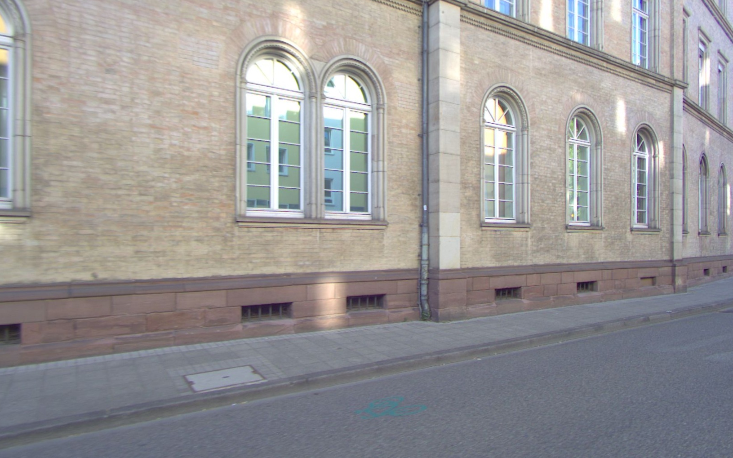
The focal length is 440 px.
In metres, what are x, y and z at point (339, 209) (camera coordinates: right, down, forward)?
(-0.48, -0.34, 7.89)

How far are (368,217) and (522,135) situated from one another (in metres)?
4.30

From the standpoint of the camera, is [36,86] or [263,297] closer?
[36,86]

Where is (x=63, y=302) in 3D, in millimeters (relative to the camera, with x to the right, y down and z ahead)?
(-3793, 886, 5347)

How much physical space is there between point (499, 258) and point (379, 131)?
147 inches

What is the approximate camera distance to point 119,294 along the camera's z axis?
5.68m

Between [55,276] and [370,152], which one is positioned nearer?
[55,276]

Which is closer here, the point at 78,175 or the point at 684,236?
the point at 78,175

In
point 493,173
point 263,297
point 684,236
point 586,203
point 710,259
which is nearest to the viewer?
point 263,297

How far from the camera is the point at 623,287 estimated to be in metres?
12.0

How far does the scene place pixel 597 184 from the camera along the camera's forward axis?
11.5 meters

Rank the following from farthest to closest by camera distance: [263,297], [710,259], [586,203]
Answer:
[710,259] → [586,203] → [263,297]

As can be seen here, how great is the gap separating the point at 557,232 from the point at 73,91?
9.86m

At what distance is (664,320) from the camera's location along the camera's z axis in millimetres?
9112

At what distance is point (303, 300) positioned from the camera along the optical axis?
283 inches

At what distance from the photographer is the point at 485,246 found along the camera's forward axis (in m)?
9.25

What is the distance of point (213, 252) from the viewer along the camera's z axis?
6473 millimetres

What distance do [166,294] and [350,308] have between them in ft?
9.91

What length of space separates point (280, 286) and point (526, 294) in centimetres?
562

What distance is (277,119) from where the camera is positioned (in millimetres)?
6976

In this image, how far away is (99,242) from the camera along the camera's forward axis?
223 inches

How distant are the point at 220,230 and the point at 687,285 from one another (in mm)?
14412

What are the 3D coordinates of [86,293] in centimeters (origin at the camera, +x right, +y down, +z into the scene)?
(-358, 79, 547)
